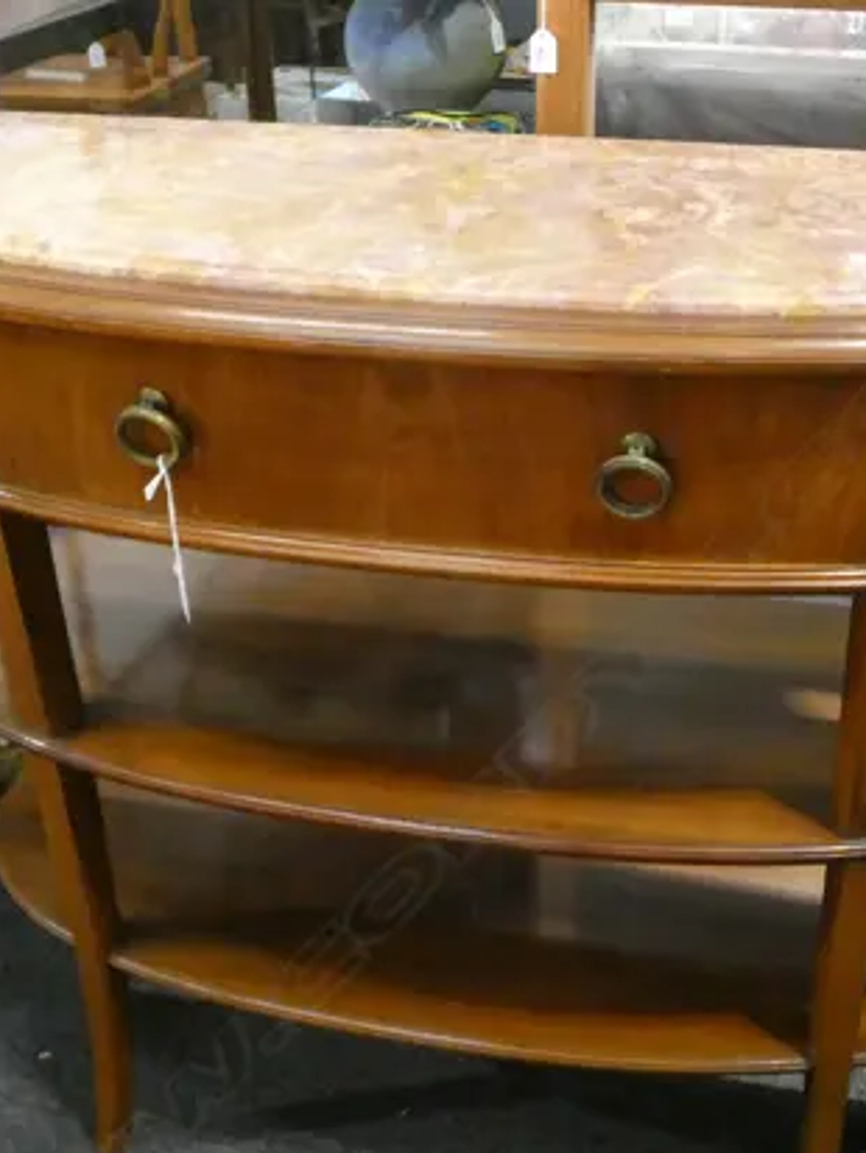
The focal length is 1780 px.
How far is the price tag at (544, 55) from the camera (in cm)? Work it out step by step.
Opposite edges: (541, 28), (542, 75)
Physical span ~ 4.1 cm
Span in the image = sqrt((542 - 541)**2 + (75 - 28)**2) = 47 px
Depth = focal length * physical span / span in the image = 1780 * 4.1 / 47 = 155.3 cm
